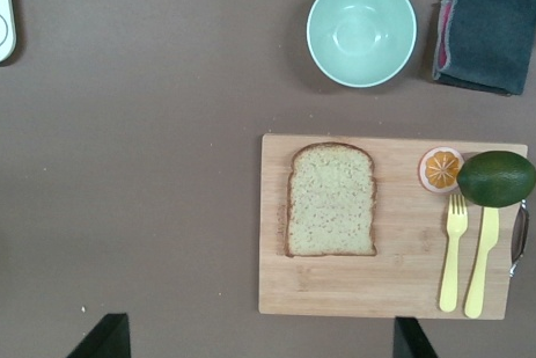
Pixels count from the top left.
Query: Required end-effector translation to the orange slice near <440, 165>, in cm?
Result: 19.2 cm to the right; 1.4 cm up; 38.9 cm forward.
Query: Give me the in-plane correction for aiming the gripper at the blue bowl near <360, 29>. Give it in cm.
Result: 9.1 cm to the right; 17.5 cm up.
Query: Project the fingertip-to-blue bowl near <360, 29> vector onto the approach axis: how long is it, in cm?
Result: 38.3 cm.
